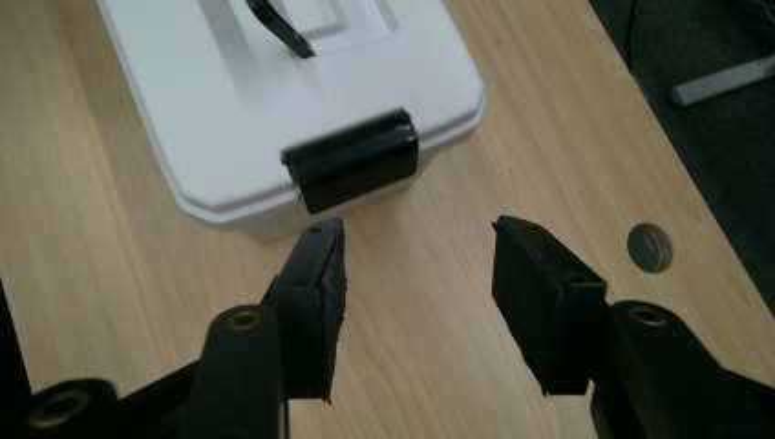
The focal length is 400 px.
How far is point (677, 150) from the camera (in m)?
1.150
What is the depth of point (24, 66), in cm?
33.1
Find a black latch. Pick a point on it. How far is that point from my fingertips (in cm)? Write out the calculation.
Where the fingertips would meet: at (418, 242), depth: about 11.2 cm
Black latch: at (353, 169), depth: about 20.3 cm
Ahead = object depth - fingertip depth = 20.3 - 11.2 = 9.1 cm
Right of the fingertips: about -2.6 cm
Down from the fingertips: about -3.2 cm
Distance = sqrt(ahead^2 + right^2 + down^2) = sqrt(9.1^2 + (-2.6)^2 + (-3.2)^2) = 10.0 cm
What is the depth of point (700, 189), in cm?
113.0
